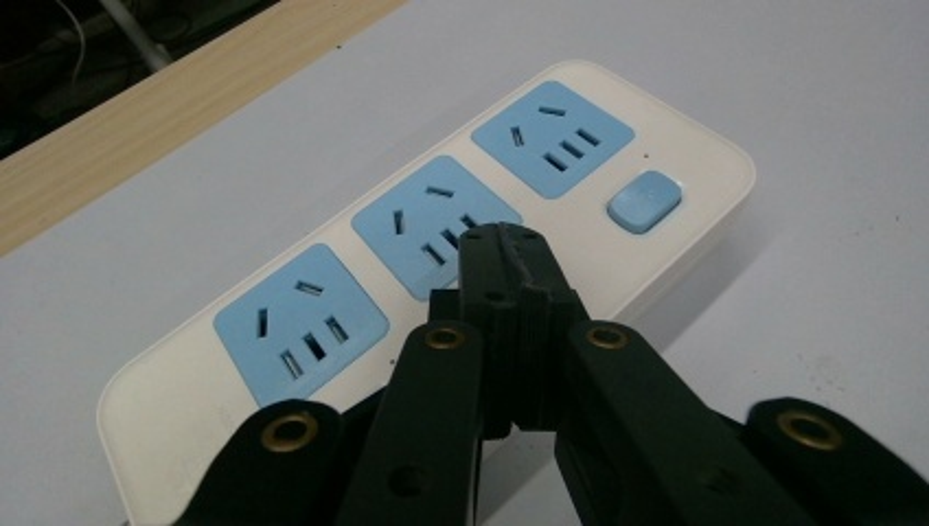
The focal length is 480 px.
The blue switch at (645, 202) is approximately 12 millimeters in width.
